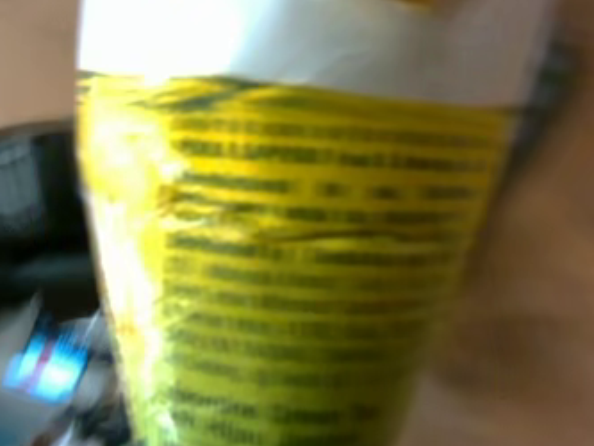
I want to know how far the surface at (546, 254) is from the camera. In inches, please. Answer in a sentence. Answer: The surface at (546, 254) appears at a camera distance of 18.0 inches.
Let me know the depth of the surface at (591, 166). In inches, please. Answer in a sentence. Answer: Measured from the camera, the surface at (591, 166) is 17.7 inches away.
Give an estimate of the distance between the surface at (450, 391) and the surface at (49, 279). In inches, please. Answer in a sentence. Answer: The Euclidean distance from the surface at (450, 391) to the surface at (49, 279) measures 13.4 inches.
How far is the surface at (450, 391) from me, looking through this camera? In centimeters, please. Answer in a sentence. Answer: Seen from the camera, the surface at (450, 391) lies at a depth of 50.1 centimeters.
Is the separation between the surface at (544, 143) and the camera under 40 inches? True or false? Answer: true
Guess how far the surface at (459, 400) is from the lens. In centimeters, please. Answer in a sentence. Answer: The surface at (459, 400) appears at a camera distance of 48.8 centimeters.
